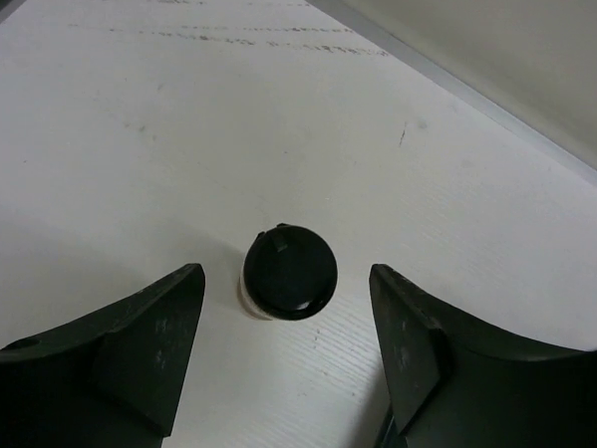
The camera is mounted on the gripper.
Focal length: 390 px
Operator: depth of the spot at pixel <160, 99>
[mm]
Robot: Approximately 285 mm.
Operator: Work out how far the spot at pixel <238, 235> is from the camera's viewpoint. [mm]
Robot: It's about 271 mm away.
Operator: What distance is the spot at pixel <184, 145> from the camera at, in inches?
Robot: It's 11.0 in away.
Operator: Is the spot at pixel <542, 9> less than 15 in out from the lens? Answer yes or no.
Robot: yes
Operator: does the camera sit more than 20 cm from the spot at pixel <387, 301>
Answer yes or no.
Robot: no
